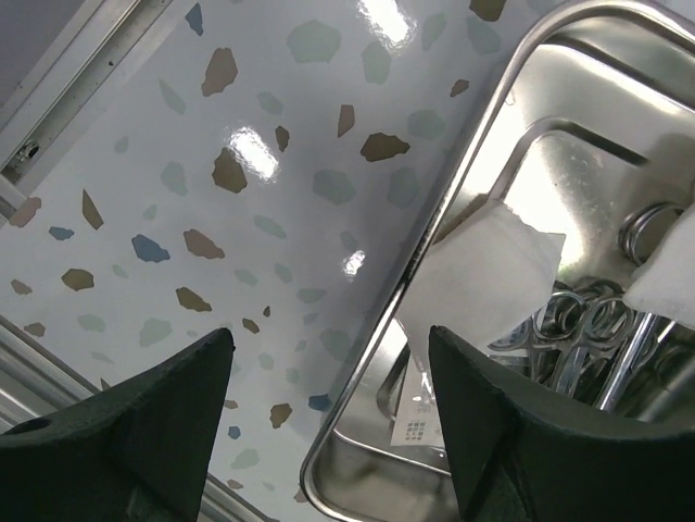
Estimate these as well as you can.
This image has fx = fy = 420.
Q: Where along the depth axis is pixel (x=247, y=206), counting from the camera?
A: Approximately 194 millimeters.
Q: Need to know if pixel (x=443, y=377) is further from the camera than pixel (x=626, y=278). (Y/N)
A: N.
Q: Pixel (x=412, y=399) — depth?
A: Approximately 231 millimeters.
Q: Need depth of pixel (x=557, y=302) from the camera.
A: Approximately 204 millimeters.
